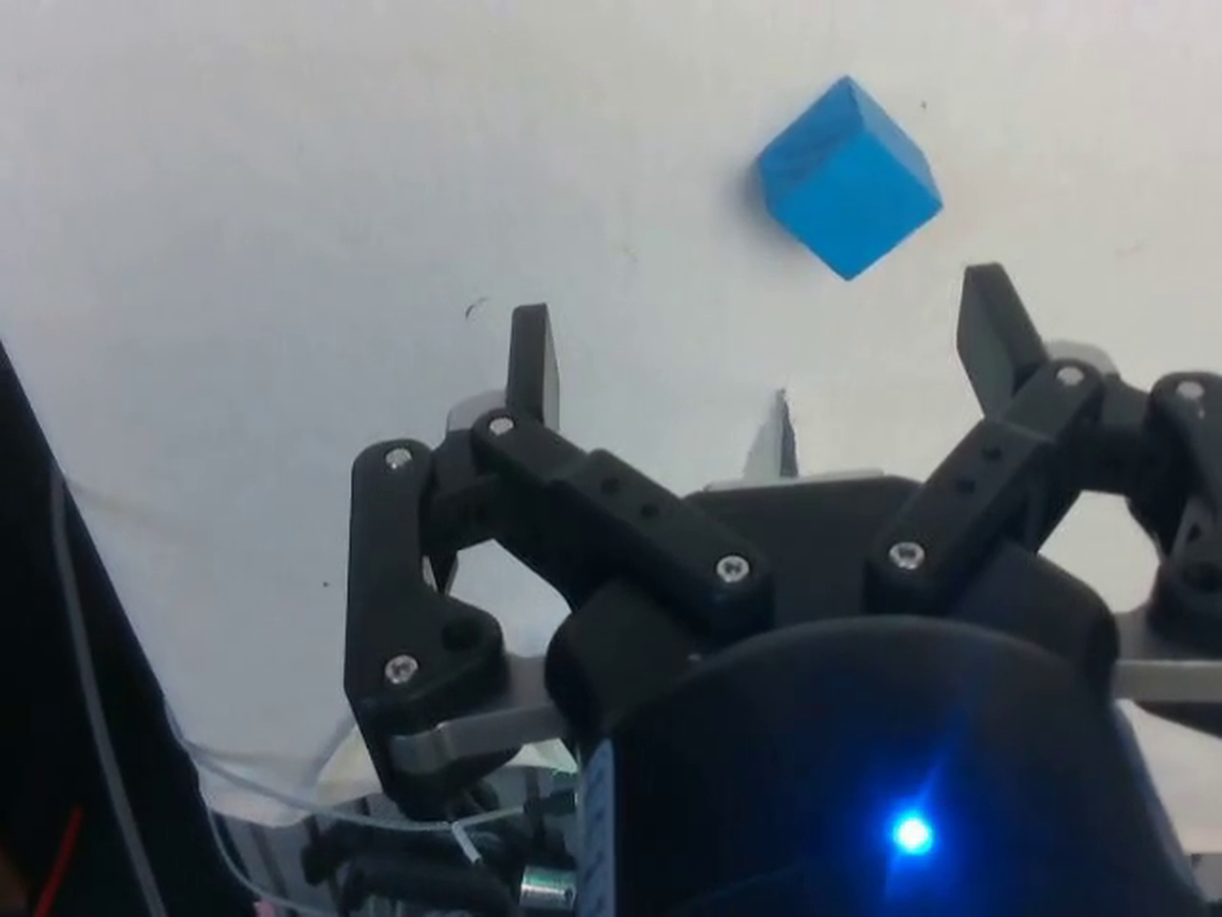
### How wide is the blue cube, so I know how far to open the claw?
2.4 inches

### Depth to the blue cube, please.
17.4 inches

